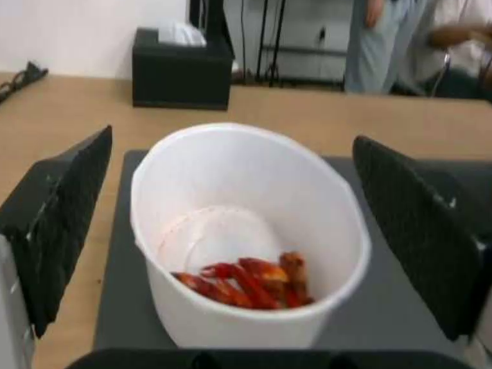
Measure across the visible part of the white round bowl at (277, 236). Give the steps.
True span: about 21.0 cm
Edge pixels: (135, 236), (368, 236)
Span in pixels = 368 - 135 = 233 px
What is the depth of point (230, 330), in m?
0.232
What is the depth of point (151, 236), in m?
0.324
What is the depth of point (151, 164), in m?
0.337
